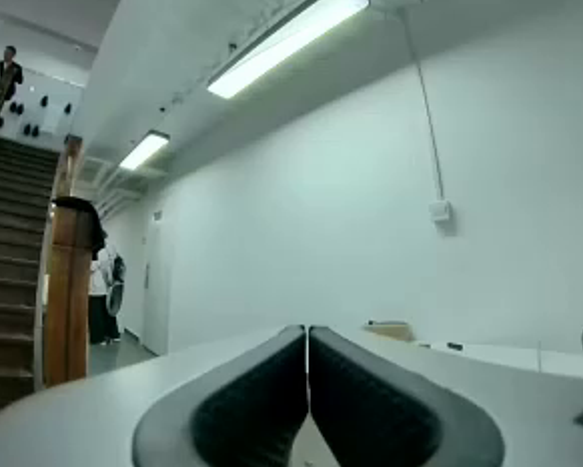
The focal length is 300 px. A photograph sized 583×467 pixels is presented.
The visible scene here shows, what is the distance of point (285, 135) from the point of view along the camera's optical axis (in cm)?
219.1

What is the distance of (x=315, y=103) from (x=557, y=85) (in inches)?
57.92

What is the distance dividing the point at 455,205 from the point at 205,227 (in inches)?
91.40

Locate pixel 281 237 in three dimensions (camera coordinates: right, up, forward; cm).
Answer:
(-7.0, -2.9, 210.3)

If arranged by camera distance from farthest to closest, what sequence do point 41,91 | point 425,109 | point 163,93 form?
1. point 41,91
2. point 163,93
3. point 425,109

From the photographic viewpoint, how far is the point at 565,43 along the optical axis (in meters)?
0.849

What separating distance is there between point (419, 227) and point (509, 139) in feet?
1.870

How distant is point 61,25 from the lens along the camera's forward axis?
4.116 metres

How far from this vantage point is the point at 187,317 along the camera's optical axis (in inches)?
120.28

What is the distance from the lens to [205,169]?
3128 millimetres

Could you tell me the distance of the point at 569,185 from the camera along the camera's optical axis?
2.935 ft

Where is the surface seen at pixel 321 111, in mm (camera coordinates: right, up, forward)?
(202, 826, 1934)

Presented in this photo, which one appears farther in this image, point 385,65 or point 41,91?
point 41,91

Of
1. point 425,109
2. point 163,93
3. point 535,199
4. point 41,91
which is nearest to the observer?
point 535,199

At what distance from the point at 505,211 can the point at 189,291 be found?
2851mm

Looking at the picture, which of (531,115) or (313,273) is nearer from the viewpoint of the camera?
(531,115)

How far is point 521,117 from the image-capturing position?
1.026 metres

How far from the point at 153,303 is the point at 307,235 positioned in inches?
112.75

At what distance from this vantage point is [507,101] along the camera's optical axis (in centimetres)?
106.9

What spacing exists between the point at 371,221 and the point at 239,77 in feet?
3.842

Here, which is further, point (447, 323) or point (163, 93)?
point (163, 93)

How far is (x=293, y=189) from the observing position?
2.063 metres

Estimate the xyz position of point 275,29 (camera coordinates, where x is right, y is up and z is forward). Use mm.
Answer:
(-91, 1022, 1311)
